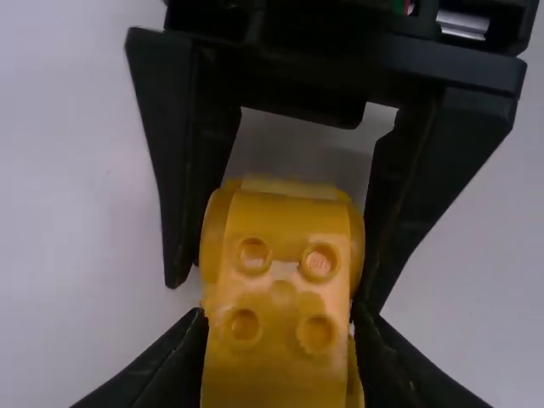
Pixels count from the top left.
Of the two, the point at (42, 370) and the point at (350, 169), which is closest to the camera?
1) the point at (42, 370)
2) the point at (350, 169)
1
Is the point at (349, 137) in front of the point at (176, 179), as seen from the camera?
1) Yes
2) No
2
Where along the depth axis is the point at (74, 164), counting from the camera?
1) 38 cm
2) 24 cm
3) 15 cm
3
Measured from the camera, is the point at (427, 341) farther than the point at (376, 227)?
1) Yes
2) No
1
